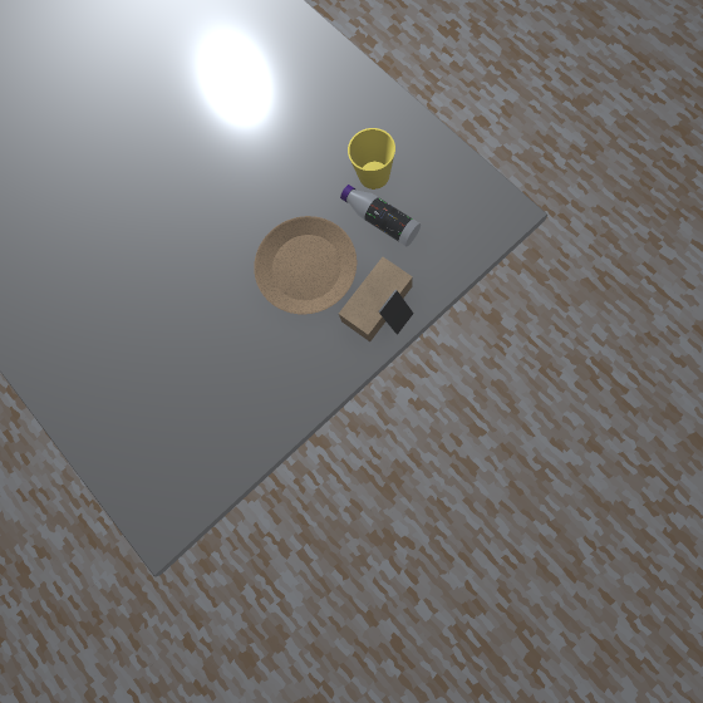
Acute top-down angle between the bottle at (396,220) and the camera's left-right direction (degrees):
36 deg
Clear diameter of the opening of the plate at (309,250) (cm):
18.8 cm
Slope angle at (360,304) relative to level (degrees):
0 deg
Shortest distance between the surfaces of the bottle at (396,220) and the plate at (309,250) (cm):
3.8 cm
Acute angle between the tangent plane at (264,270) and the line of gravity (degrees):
64 deg
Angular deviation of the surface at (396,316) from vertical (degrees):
28 deg
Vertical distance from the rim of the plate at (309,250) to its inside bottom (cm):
1.5 cm
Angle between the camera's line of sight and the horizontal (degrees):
76 deg
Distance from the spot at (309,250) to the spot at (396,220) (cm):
17.2 cm
